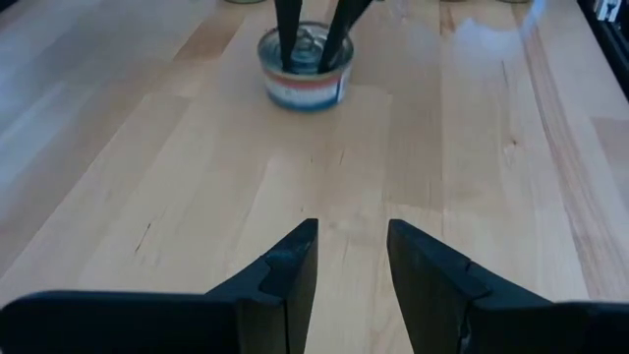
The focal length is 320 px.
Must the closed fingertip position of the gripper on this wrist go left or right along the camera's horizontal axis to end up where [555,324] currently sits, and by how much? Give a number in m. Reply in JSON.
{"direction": "right", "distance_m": 0.021}

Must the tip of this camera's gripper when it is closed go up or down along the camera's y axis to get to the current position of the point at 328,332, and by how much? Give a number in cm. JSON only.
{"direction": "down", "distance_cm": 7.0}

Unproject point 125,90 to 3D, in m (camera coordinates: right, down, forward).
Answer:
(-0.181, -0.084, 0.297)

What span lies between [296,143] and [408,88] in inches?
5.12

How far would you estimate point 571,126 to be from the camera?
29.1 cm

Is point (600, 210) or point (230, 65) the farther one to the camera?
point (230, 65)

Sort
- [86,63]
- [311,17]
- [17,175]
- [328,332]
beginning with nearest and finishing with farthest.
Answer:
[328,332] < [17,175] < [86,63] < [311,17]

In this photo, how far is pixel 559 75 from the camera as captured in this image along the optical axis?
1.098ft

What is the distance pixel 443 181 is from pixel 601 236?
0.380ft

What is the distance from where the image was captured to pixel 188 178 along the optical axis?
0.243m

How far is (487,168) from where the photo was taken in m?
0.259

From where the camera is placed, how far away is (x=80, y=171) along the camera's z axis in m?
0.243

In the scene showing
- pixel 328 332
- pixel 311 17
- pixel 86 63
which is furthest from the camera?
pixel 311 17

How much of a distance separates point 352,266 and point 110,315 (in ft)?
0.605

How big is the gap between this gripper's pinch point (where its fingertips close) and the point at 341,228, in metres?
0.116

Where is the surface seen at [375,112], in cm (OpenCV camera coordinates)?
(5.4, -6.2, 29.2)

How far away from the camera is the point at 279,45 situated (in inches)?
11.19

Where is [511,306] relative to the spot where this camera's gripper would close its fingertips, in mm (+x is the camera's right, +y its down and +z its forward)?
(24, 3, -54)

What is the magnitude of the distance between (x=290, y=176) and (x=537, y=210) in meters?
0.189

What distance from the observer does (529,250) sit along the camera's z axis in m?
0.220

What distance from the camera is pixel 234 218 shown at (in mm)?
225

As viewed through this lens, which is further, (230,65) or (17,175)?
(230,65)

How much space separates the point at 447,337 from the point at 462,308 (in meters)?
0.011

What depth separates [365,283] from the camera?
0.203 metres

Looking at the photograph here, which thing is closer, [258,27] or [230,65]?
[230,65]

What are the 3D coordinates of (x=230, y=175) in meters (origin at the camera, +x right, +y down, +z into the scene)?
(-0.067, -0.004, 0.246)

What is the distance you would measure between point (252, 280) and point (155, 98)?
11.07 inches
